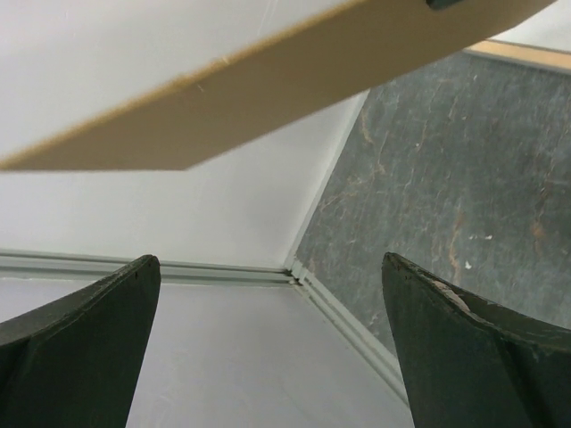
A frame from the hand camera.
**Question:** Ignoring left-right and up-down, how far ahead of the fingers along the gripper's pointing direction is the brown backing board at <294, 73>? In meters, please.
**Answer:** 0.095 meters.

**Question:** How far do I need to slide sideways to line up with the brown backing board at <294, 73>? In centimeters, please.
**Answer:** Right: 1.3 centimeters.

